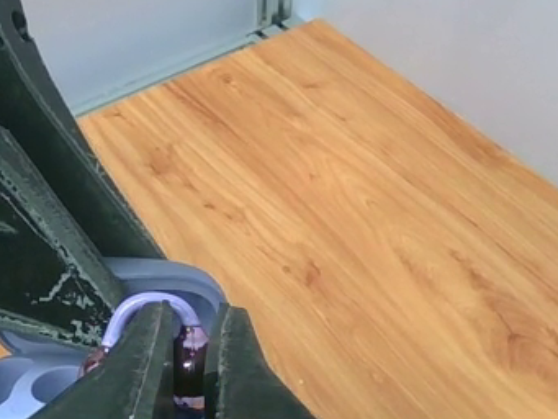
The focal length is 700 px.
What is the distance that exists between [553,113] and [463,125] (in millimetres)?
99

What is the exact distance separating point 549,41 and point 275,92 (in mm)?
262

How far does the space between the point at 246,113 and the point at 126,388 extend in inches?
24.70

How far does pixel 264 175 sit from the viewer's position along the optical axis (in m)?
0.65

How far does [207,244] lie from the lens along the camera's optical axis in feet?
1.94

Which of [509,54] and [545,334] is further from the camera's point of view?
[509,54]

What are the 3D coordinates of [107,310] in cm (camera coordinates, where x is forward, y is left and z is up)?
(15.1, 3.8, -2.2)

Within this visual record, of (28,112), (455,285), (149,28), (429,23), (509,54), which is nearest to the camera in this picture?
(28,112)

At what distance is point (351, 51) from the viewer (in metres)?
0.79

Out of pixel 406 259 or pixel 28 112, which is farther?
pixel 406 259

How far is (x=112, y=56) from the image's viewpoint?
0.77 m

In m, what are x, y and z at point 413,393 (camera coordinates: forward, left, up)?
(0.505, -0.094, -0.131)

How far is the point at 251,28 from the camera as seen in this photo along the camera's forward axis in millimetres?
875

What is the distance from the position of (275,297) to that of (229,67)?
1.000 ft

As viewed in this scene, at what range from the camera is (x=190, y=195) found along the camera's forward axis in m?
0.63

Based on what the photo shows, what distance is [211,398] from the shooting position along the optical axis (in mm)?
91

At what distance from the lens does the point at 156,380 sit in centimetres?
9.8

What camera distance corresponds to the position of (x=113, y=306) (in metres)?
0.15

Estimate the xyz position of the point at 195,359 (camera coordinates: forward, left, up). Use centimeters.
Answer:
(10.6, 1.3, -2.3)

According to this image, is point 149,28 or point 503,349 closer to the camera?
point 503,349

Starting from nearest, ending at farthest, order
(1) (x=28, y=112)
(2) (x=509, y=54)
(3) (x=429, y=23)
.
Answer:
(1) (x=28, y=112) < (2) (x=509, y=54) < (3) (x=429, y=23)

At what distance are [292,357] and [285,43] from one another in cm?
40.2

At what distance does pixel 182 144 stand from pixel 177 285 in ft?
1.73
